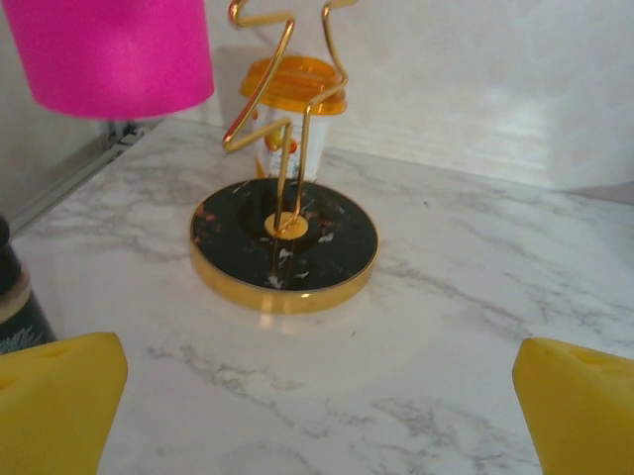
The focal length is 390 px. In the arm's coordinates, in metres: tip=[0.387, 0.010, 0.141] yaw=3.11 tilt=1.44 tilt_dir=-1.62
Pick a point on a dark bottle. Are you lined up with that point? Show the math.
Dark bottle: pixel (15, 297)
Spot straight below the gripper: below the picture
Gap right in the picture ≈ -0.127 m
Gap up in the picture ≈ 0.056 m
Picture right, in the arm's axes = (cos(yaw), sin(yaw)) = (cos(3.11), sin(3.11)) = (-1.000, 0.032)
Picture up, in the arm's axes = (-sin(yaw), cos(yaw)) = (-0.032, -1.000)
Move = gap right × picture right + gap up × picture up = -0.127 × (-1.000, 0.032) + 0.056 × (-0.032, -1.000) = (0.125, -0.060) m
New position = tip + move = (0.387, 0.010) + (0.125, -0.060) = (0.512, -0.050) m
Length of the move = √(0.125² + (-0.060)²) = 0.139 m
Lined up (within 0.02 m)? 0.139 ≥ 0.02, so no
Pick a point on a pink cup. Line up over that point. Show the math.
Pink cup: pixel (109, 54)
Spot straight below the gripper: below the picture
Gap right in the picture ≈ -0.088 m
Gap up in the picture ≈ 0.100 m
Picture right, in the arm's axes = (cos(yaw), sin(yaw)) = (cos(3.11), sin(3.11)) = (-1.000, 0.032)
Picture up, in the arm's axes = (-sin(yaw), cos(yaw)) = (-0.032, -1.000)
Move = gap right × picture right + gap up × picture up = -0.088 × (-1.000, 0.032) + 0.100 × (-0.032, -1.000) = (0.085, -0.103) m
New position = tip + move = (0.387, 0.010) + (0.085, -0.103) = (0.472, -0.093) m
Length of the move = √(0.085² + (-0.103)²) = 0.134 m
Lined up to begin with (within 0.02 m)? 0.134 ≥ 0.02, so no
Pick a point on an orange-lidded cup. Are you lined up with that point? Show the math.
Orange-lidded cup: pixel (294, 89)
Spot straight below the gripper: below the picture
Gap right in the picture ≈ -0.022 m
Gap up in the picture ≈ 0.280 m
Picture right, in the arm's axes = (cos(yaw), sin(yaw)) = (cos(3.11), sin(3.11)) = (-1.000, 0.032)
Picture up, in the arm's axes = (-sin(yaw), cos(yaw)) = (-0.032, -1.000)
Move = gap right × picture right + gap up × picture up = -0.022 × (-1.000, 0.032) + 0.280 × (-0.032, -1.000) = (0.013, -0.281) m
New position = tip + move = (0.387, 0.010) + (0.013, -0.281) = (0.400, -0.271) m
Length of the move = √(0.013² + (-0.281)²) = 0.281 m
Lined up (within 0.02 m)? 0.281 ≥ 0.02, so no
